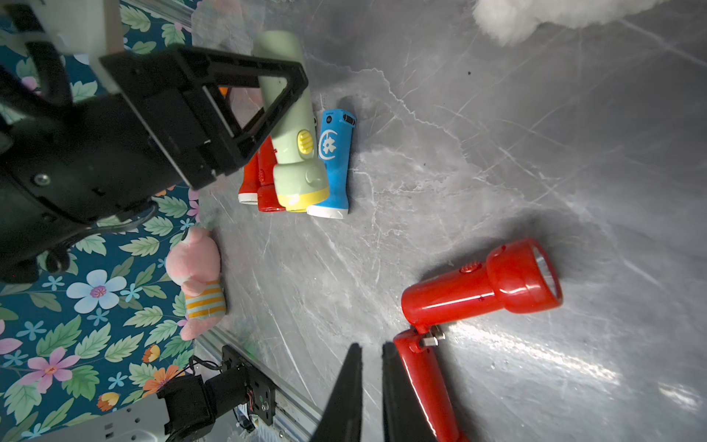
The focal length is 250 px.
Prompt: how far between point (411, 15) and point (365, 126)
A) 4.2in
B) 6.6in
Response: A)

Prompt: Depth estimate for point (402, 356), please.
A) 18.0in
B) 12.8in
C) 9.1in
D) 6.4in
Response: C)

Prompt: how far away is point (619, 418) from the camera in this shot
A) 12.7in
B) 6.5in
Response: B)

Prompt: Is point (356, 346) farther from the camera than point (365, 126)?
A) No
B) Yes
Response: A)

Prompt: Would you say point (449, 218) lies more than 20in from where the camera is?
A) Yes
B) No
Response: B)

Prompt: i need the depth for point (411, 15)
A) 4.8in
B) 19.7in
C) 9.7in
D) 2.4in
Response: C)

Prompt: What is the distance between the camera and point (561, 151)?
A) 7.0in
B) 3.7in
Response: A)

